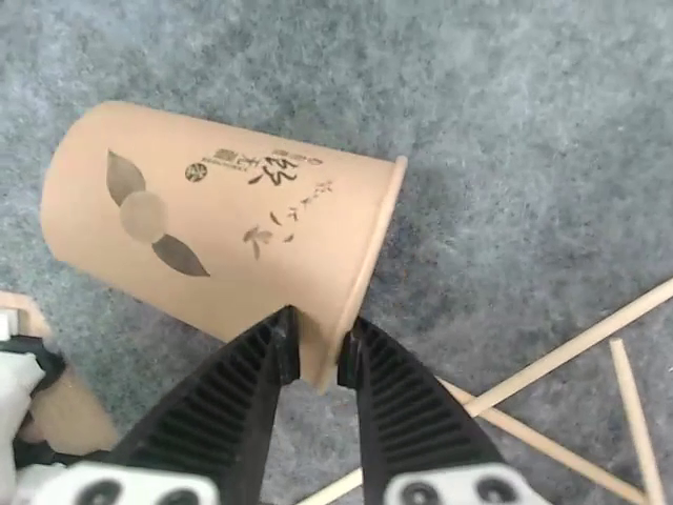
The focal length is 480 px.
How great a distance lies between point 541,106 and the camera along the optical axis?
165 mm

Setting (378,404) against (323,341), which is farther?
(323,341)

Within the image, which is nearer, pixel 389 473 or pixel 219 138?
pixel 389 473

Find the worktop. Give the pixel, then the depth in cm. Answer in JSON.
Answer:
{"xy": [527, 126], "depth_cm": 16.6}

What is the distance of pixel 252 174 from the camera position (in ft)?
0.473

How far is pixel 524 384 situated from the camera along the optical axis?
0.187 meters

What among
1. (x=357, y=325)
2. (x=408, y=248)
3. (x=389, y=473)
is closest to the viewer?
(x=389, y=473)

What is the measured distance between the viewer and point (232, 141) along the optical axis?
0.154 m

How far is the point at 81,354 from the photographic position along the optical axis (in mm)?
186

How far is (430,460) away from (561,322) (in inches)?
4.80

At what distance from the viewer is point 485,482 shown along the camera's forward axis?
0.076m

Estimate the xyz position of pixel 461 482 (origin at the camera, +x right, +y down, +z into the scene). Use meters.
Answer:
(0.020, 0.037, 0.076)

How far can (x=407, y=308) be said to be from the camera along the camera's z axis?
180mm

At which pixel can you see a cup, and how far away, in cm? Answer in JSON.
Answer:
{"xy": [211, 226], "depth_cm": 14.3}

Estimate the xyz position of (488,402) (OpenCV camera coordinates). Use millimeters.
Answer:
(62, 61, 188)

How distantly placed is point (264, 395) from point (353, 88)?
0.107 meters

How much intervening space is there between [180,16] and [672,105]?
0.170 m

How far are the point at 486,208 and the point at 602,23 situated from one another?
7.1cm

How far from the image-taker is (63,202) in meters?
0.152
